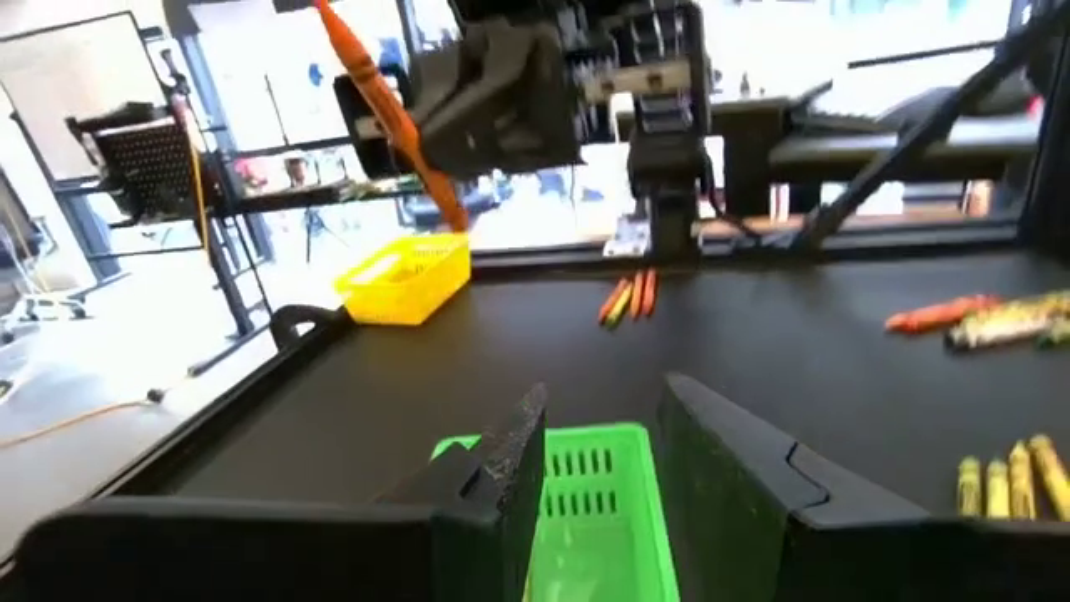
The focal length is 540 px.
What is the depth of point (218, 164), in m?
2.064
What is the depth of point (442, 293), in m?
0.630
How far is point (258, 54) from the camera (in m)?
3.143
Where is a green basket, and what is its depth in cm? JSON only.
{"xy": [599, 550], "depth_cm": 28.2}
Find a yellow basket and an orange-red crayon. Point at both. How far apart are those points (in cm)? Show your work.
Yellow basket: at (413, 285), depth ~ 57.9 cm
Orange-red crayon: at (403, 134), depth ~ 19.1 cm
Gap in the image plane ~ 9.5 cm
Depth gap = 57.9 - 19.1 = 38.8 cm
Distance = sqrt(gap in the image plane**2 + depth gap**2) = sqrt(9.5**2 + 38.8**2) = 39.9 cm
